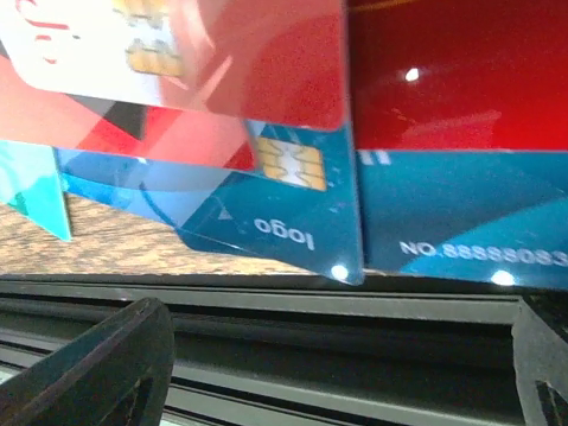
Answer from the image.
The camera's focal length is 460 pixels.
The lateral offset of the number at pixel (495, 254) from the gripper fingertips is 2 centimetres to the right.
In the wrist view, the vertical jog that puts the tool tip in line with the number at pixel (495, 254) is 3 centimetres up.
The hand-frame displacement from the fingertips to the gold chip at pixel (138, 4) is 3 centimetres to the left, 6 centimetres up and 1 centimetre back.
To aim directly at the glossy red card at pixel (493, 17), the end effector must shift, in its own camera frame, up.
